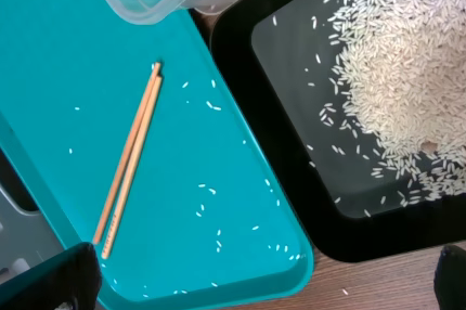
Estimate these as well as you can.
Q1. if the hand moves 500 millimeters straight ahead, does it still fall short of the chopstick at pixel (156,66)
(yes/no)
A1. no

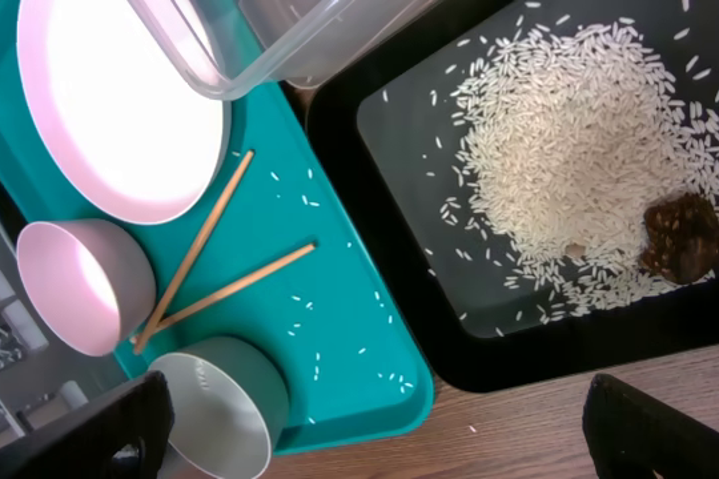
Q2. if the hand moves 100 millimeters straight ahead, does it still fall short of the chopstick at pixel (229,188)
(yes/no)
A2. yes

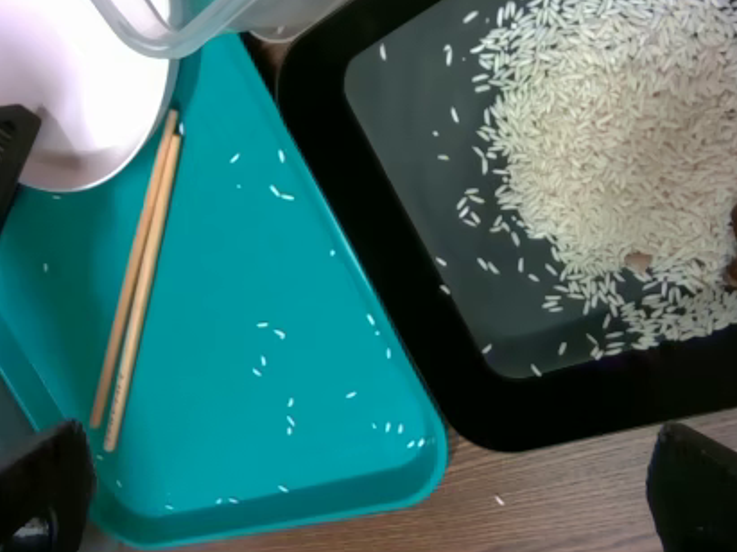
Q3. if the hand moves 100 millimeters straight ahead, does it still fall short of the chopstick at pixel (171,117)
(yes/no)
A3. yes

